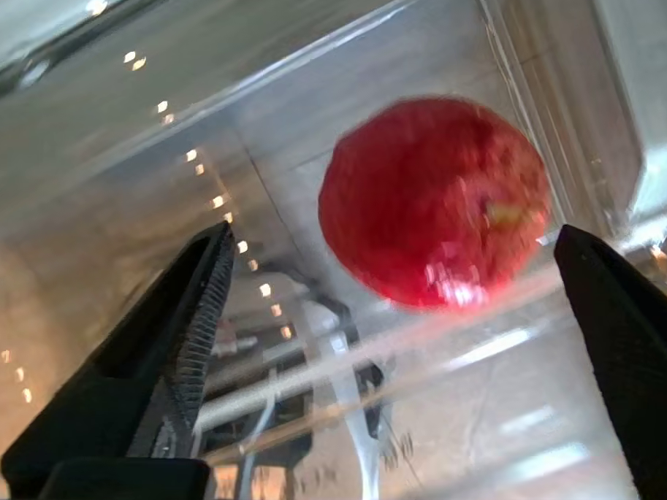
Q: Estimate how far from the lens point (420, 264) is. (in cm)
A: Roughly 13.8 centimetres.
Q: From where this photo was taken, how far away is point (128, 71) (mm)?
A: Roughly 264 millimetres.
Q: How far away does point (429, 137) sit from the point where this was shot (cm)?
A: Roughly 13.4 centimetres.
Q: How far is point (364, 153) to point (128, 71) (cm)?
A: Roughly 18.7 centimetres.
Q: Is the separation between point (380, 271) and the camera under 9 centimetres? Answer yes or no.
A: No.
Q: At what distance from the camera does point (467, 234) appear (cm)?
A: Roughly 13.5 centimetres.
